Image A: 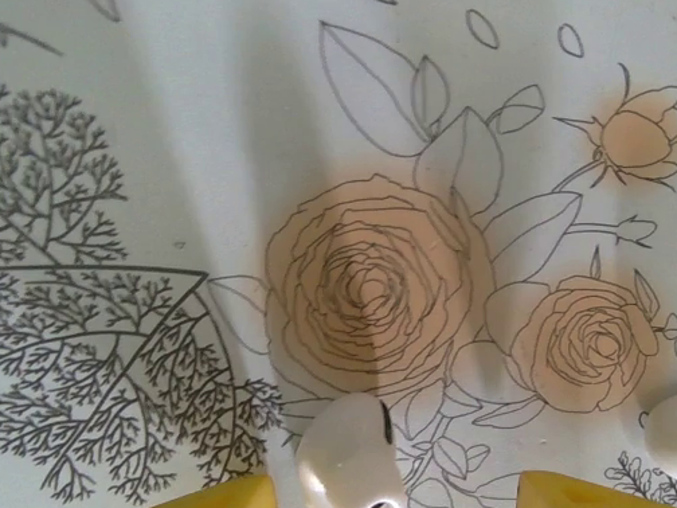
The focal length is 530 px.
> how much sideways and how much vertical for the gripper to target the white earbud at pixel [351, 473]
left by 8 mm / up by 10 mm
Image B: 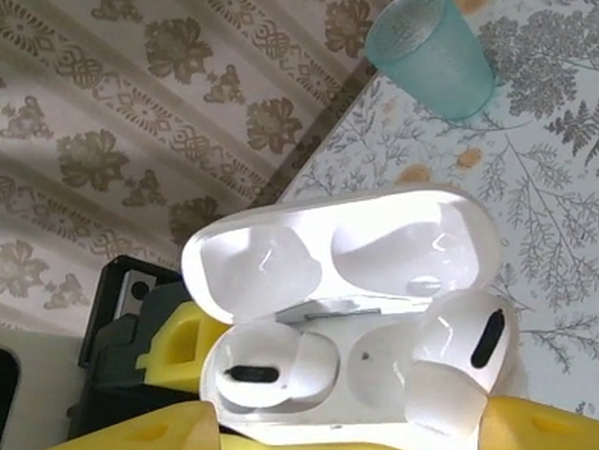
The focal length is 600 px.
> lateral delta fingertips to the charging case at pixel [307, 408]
left by 7 mm
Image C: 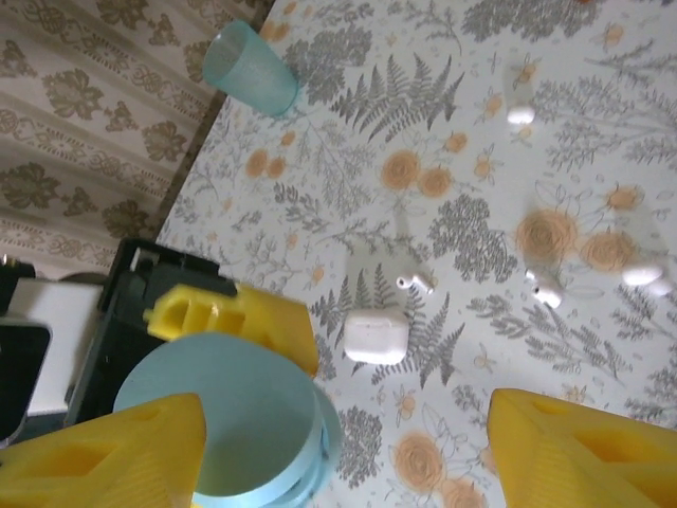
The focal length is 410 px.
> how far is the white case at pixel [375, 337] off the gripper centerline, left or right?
right by 29 mm
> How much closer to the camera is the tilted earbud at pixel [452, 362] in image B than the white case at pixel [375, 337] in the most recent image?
243 mm
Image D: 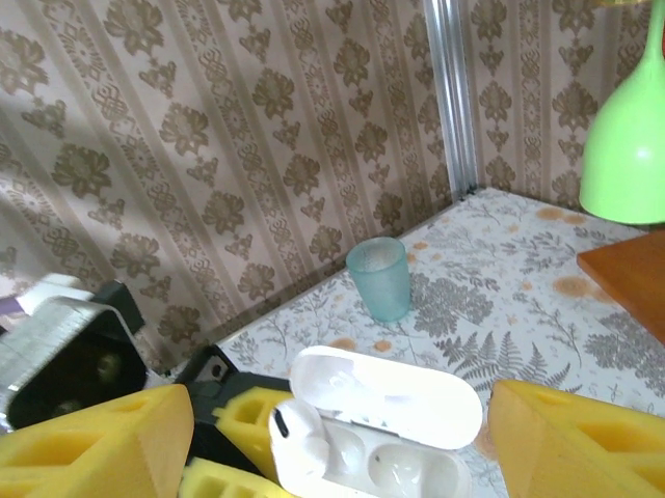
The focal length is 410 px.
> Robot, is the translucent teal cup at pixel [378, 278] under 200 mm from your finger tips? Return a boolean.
false
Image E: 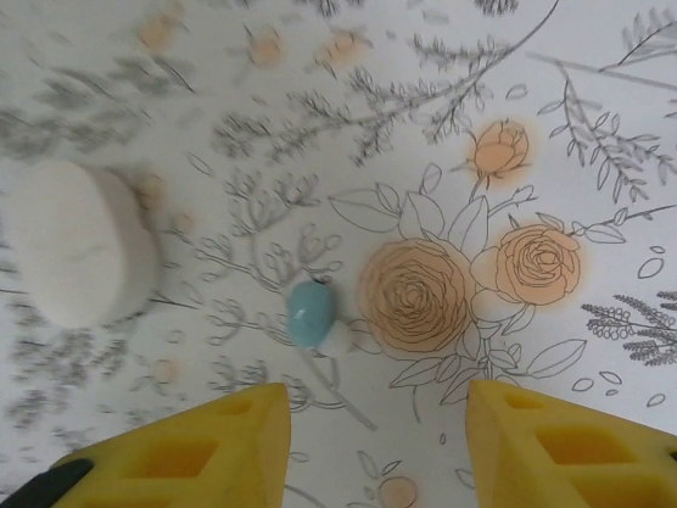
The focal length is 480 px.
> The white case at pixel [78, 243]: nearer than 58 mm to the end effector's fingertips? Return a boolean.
false
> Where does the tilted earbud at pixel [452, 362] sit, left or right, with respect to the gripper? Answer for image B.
right
